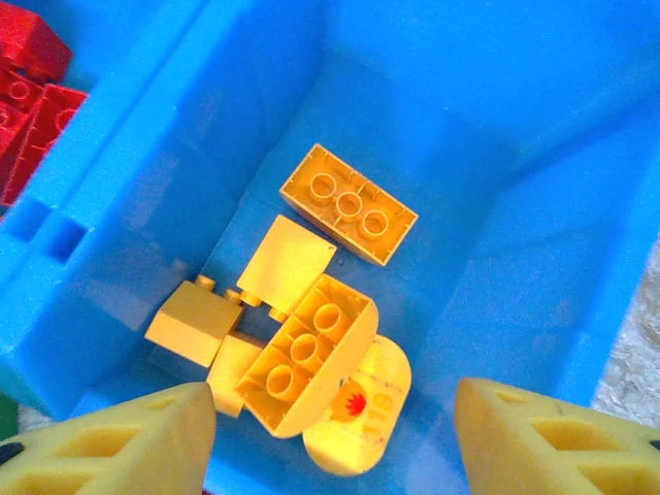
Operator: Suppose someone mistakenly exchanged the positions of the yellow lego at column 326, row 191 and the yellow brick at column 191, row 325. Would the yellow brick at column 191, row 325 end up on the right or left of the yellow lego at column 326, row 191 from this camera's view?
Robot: right
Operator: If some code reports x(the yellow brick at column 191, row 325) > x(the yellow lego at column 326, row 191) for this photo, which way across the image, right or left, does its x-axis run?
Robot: left
